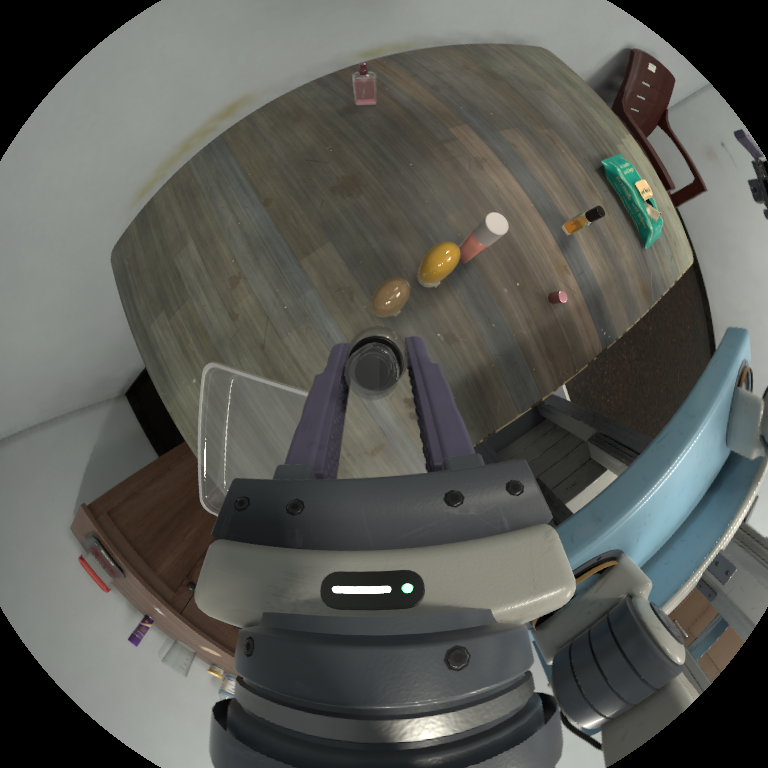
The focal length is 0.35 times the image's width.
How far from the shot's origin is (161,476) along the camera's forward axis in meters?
0.754

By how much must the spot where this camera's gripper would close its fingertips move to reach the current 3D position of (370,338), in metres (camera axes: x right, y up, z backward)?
(-0.002, 0.000, 0.049)

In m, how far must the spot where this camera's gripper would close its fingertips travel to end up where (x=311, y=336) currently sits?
0.205

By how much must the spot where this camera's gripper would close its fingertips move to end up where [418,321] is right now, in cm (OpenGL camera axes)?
(4.8, 6.1, -17.3)

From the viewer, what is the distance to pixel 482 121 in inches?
10.67

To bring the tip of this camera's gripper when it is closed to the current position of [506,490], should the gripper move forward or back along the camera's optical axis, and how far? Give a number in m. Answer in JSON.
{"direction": "back", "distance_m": 0.112}

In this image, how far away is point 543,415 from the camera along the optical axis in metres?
0.856

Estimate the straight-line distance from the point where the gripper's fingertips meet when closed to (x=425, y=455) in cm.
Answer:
8.7

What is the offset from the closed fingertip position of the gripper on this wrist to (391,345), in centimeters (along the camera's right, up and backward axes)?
(0.7, -0.3, 4.9)

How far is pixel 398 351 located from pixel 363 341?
16mm

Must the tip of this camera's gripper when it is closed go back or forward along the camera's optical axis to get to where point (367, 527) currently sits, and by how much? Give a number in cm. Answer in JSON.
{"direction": "back", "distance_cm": 11.6}

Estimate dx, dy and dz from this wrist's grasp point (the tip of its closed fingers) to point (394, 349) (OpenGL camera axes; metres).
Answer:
(0.008, -0.005, 0.048)

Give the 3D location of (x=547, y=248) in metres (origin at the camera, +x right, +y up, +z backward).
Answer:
(0.247, 0.204, -0.315)

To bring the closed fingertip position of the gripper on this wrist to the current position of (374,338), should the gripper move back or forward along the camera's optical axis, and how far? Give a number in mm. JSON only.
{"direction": "back", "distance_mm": 49}

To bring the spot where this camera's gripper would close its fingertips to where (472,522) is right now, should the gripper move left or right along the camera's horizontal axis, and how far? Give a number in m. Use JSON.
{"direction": "right", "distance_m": 0.022}

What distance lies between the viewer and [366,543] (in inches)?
1.89

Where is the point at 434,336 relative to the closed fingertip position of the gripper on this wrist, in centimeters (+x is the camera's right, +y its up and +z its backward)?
(7.0, 4.2, -17.6)

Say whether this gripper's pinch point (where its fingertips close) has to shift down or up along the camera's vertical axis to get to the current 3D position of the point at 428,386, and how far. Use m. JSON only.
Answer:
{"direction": "down", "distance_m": 0.021}
